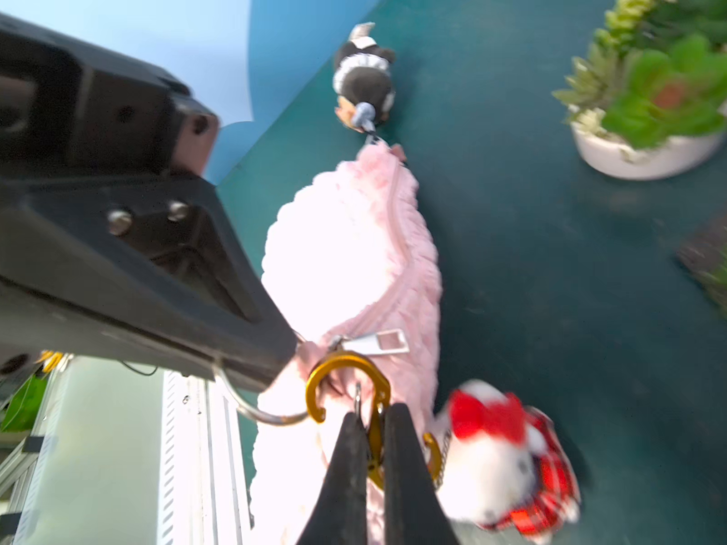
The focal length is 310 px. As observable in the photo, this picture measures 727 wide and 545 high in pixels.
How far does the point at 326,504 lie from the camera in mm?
67

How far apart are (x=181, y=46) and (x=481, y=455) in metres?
0.666

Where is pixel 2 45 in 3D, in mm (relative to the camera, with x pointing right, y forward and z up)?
(-82, 66, 48)

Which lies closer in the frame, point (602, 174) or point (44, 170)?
point (44, 170)

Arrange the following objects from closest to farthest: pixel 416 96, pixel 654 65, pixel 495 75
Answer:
pixel 654 65
pixel 495 75
pixel 416 96

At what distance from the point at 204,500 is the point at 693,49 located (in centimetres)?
49.2

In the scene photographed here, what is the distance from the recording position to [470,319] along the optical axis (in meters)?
0.236

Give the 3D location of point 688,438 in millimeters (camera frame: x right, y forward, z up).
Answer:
(159, 155, -76)

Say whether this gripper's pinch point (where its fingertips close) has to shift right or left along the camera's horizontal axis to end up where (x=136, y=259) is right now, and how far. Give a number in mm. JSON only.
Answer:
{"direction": "left", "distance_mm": 61}

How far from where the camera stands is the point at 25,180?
73 millimetres

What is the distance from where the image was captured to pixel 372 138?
1.261 ft

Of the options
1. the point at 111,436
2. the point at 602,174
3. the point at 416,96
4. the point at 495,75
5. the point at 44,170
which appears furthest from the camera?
the point at 111,436

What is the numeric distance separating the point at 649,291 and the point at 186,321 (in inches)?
9.44

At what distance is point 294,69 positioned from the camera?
22.74 inches

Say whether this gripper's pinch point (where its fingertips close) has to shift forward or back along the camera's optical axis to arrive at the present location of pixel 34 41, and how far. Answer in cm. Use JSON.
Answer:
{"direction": "back", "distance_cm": 2.7}

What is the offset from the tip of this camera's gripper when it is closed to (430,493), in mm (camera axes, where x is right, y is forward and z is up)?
(14, -35, 6)

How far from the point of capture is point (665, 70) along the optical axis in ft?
0.528

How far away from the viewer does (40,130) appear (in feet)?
0.262

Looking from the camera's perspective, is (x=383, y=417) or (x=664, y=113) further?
(x=664, y=113)

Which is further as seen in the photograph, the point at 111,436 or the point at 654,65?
the point at 111,436

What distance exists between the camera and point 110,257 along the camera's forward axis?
0.254 feet

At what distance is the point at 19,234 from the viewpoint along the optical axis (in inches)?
2.78

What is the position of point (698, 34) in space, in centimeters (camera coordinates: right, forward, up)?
(18.1, 16.2, 12.0)

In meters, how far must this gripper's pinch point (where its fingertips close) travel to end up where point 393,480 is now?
0.031

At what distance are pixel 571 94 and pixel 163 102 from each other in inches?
9.31

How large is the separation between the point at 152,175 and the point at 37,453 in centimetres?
83.0

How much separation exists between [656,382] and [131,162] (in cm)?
26.3
